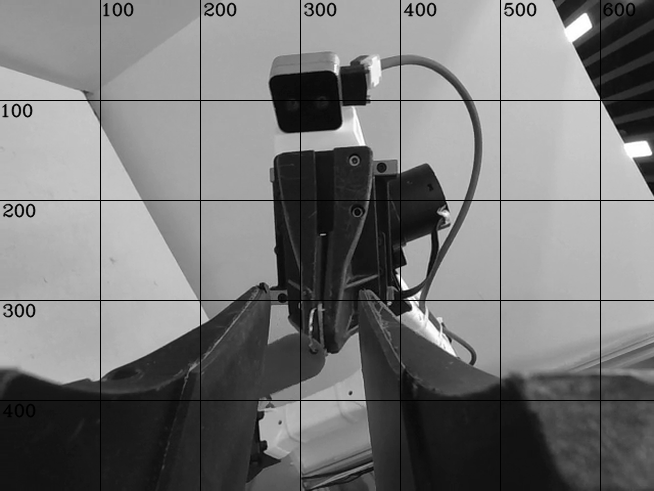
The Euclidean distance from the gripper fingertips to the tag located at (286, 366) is 1.3 inches.
